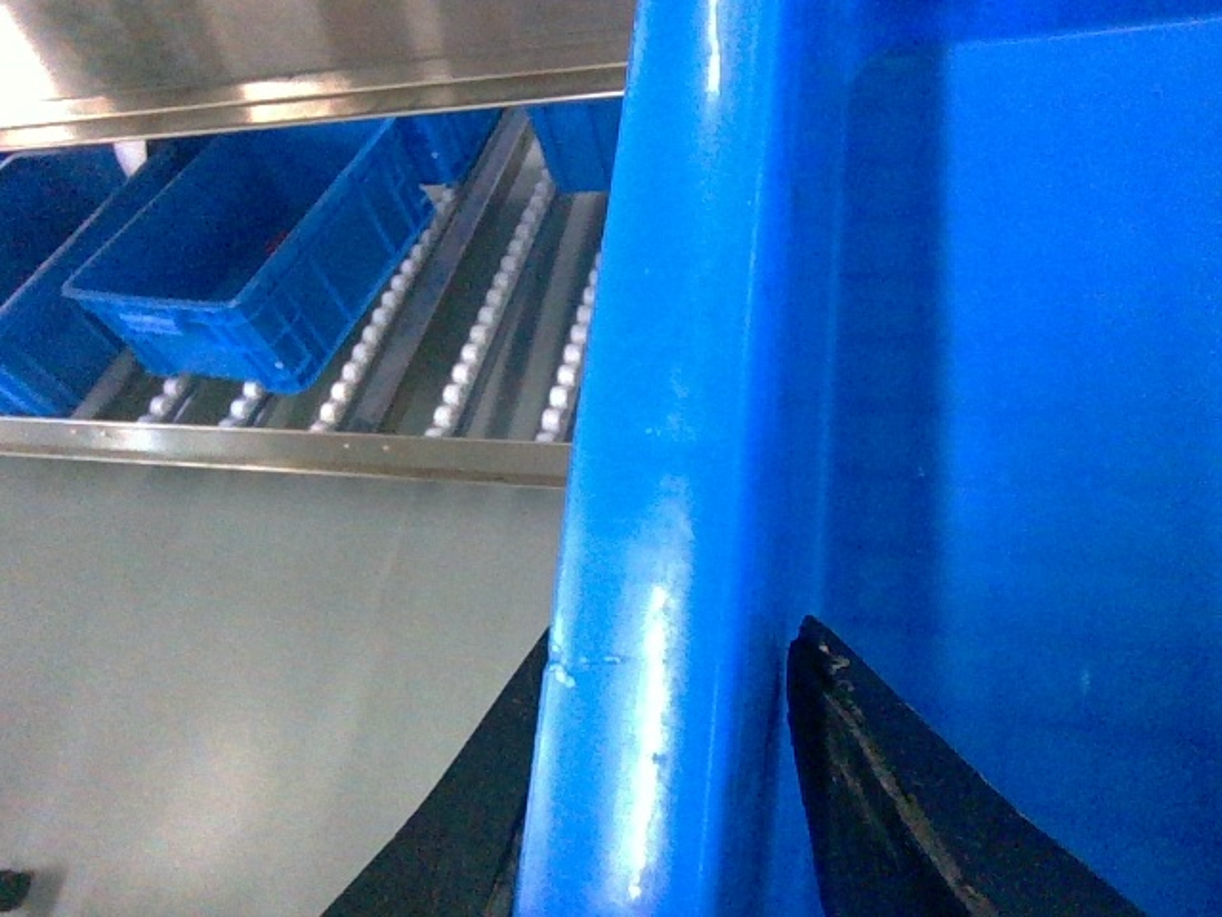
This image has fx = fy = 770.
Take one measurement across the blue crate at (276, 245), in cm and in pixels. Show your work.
Actual span ≈ 47.8 cm
Edge pixels: (151, 371), (394, 128)
Span in the image = √((394 - 151)² + (371 - 128)²) = 344 px
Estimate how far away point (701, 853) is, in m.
0.071
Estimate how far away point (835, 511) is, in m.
0.210
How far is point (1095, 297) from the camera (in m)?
0.223
